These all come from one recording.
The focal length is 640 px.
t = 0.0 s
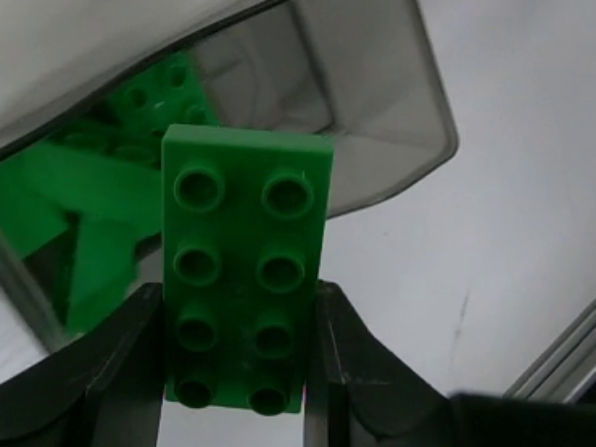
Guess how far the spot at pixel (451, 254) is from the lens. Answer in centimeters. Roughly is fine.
34
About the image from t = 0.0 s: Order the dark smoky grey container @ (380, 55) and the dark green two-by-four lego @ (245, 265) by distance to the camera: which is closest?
dark green two-by-four lego
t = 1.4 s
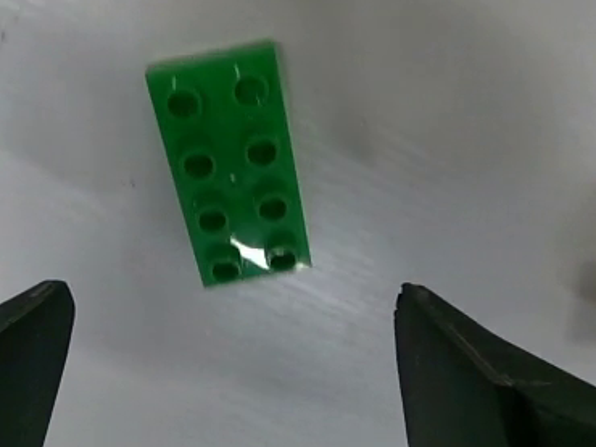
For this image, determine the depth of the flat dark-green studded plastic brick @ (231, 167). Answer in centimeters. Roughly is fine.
16
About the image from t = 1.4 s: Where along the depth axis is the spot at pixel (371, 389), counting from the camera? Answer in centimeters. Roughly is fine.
22
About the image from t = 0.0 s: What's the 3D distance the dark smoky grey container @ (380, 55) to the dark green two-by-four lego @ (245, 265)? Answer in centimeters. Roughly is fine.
15
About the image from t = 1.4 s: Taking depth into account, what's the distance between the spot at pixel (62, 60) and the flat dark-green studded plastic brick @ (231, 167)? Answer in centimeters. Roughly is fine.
5
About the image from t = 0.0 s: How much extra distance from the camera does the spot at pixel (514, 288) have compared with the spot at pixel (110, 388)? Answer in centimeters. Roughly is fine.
28
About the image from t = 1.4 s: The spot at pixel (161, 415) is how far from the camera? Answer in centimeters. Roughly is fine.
21
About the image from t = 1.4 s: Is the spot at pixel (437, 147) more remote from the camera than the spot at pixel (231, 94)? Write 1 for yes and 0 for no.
1
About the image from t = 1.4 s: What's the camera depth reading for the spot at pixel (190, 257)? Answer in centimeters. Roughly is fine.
18
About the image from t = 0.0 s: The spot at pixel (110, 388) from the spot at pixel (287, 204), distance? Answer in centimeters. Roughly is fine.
5
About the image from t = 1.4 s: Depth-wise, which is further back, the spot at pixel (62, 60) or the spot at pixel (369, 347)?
spot at pixel (369, 347)
